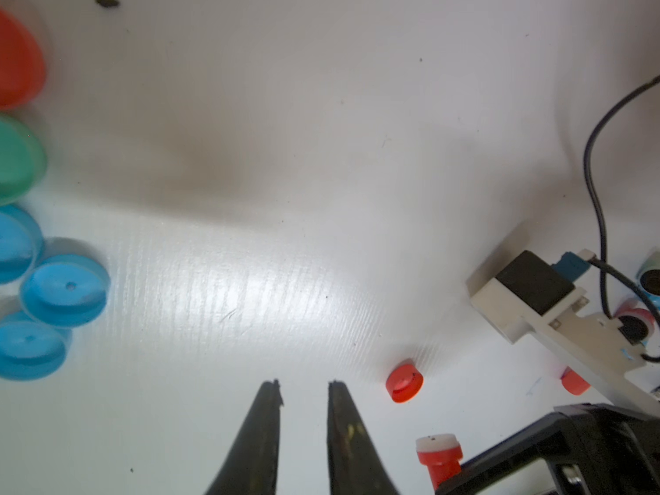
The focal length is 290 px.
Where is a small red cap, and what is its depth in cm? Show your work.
Position in the image: (403, 384)
Endpoints: (389, 393), (419, 371)
Span in pixels = sqrt((419 - 389)^2 + (393 - 371)^2) = 37 px
True span ≈ 2.5 cm
Depth = focal length * true span / span in pixels = 290 * 2.5 / 37 = 19.6 cm
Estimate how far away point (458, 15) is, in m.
0.124
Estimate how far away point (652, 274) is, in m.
0.265
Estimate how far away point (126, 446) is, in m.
0.150
